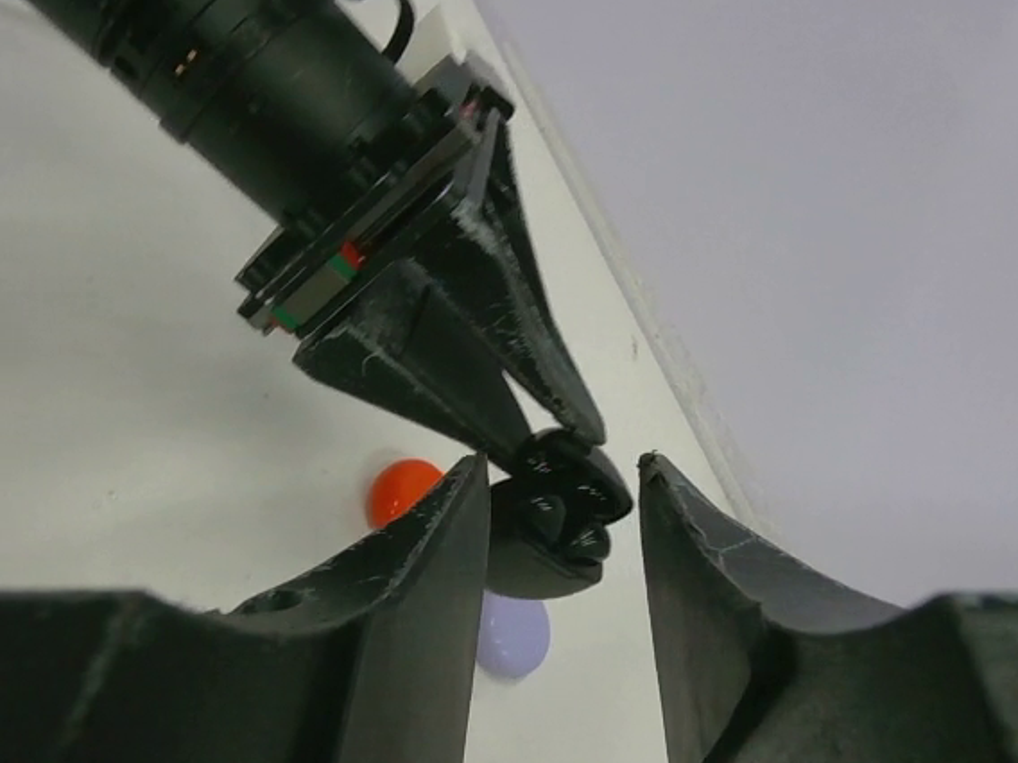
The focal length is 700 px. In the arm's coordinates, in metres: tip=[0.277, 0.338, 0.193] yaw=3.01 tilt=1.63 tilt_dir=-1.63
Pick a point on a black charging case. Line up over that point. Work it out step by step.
Black charging case: at (560, 525)
Spot straight below the gripper: (164, 684)
Gap right in the image: about 0.037 m
Gap up in the image: about 0.019 m
Image right, in the arm's axes = (cos(yaw), sin(yaw)) = (cos(3.01), sin(3.01)) = (-0.991, 0.131)
Image up, in the arm's axes = (-sin(yaw), cos(yaw)) = (-0.131, -0.991)
Move = gap right * image right + gap up * image up = 0.037 * (-0.991, 0.131) + 0.019 * (-0.131, -0.991) = (-0.039, -0.014) m
New position = tip + move = (0.277, 0.338) + (-0.039, -0.014) = (0.238, 0.324) m
Length of the move = sqrt((-0.039)^2 + (-0.014)^2) = 0.041 m
Lined up before the move (within 0.02 m)? 0.041 >= 0.02, so no
